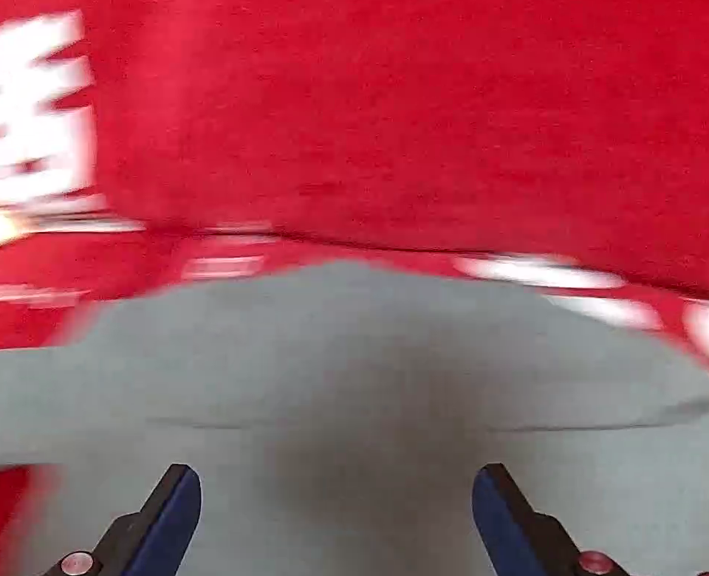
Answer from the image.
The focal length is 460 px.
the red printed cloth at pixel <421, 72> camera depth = 258 mm
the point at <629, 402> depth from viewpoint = 225 mm
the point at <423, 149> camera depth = 289 mm
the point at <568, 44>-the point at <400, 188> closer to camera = the point at <568, 44>
